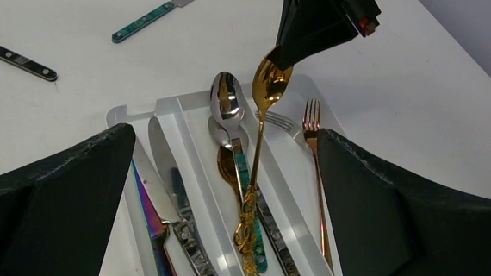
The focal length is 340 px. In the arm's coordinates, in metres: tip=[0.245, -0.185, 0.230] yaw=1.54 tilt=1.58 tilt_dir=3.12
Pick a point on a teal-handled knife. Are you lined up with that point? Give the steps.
Teal-handled knife: at (161, 12)
Going straight down, the gripper lands at: (162, 258)
Offset right in the picture ~ -0.052 m
Offset up in the picture ~ 0.327 m
Picture right, in the arm's axes = (cos(yaw), sin(yaw)) = (cos(1.54), sin(1.54)) = (0.031, 1.000)
Picture up, in the arm's axes = (-sin(yaw), cos(yaw)) = (-1.000, 0.031)
Move = offset right * picture right + offset up * picture up = -0.052 * (0.031, 1.000) + 0.327 * (-1.000, 0.031) = (-0.329, -0.042) m
Goal = tip + move = (0.245, -0.185) + (-0.329, -0.042) = (-0.084, -0.227) m
Distance to move = sqrt((-0.329)**2 + (-0.042)**2) = 0.332 m
Lined up (within 0.02 m)? 0.332 >= 0.02, so no
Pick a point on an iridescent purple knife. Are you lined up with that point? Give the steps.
Iridescent purple knife: at (152, 236)
Going straight down, the gripper lands at: (162, 258)
Offset right in the picture ~ -0.011 m
Offset up in the picture ~ 0.018 m
Picture right, in the arm's axes = (cos(yaw), sin(yaw)) = (cos(1.54), sin(1.54)) = (0.031, 1.000)
Picture up, in the arm's axes = (-sin(yaw), cos(yaw)) = (-1.000, 0.031)
Move = offset right * picture right + offset up * picture up = -0.011 * (0.031, 1.000) + 0.018 * (-1.000, 0.031) = (-0.018, -0.010) m
Goal = tip + move = (0.245, -0.185) + (-0.018, -0.010) = (0.227, -0.195) m
Distance to move = sqrt((-0.018)**2 + (-0.010)**2) = 0.021 m
Lined up (within 0.02 m)? 0.021 >= 0.02, so no
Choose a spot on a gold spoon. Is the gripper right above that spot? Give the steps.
Gold spoon: at (258, 146)
Going straight down, the gripper lands at: (162, 258)
Offset right in the picture ~ 0.082 m
Offset up in the picture ~ 0.111 m
Picture right, in the arm's axes = (cos(yaw), sin(yaw)) = (cos(1.54), sin(1.54)) = (0.031, 1.000)
Picture up, in the arm's axes = (-sin(yaw), cos(yaw)) = (-1.000, 0.031)
Move = offset right * picture right + offset up * picture up = 0.082 * (0.031, 1.000) + 0.111 * (-1.000, 0.031) = (-0.108, 0.085) m
Goal = tip + move = (0.245, -0.185) + (-0.108, 0.085) = (0.137, -0.100) m
Distance to move = sqrt((-0.108)**2 + 0.085**2) = 0.137 m
Lined up (within 0.02 m)? 0.137 >= 0.02, so no
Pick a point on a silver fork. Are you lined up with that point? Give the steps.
Silver fork: at (281, 121)
Going straight down, the gripper lands at: (162, 258)
Offset right in the picture ~ 0.125 m
Offset up in the picture ~ 0.173 m
Picture right, in the arm's axes = (cos(yaw), sin(yaw)) = (cos(1.54), sin(1.54)) = (0.031, 1.000)
Picture up, in the arm's axes = (-sin(yaw), cos(yaw)) = (-1.000, 0.031)
Move = offset right * picture right + offset up * picture up = 0.125 * (0.031, 1.000) + 0.173 * (-1.000, 0.031) = (-0.169, 0.130) m
Goal = tip + move = (0.245, -0.185) + (-0.169, 0.130) = (0.076, -0.055) m
Distance to move = sqrt((-0.169)**2 + 0.130**2) = 0.213 m
Lined up (within 0.02 m)? 0.213 >= 0.02, so no
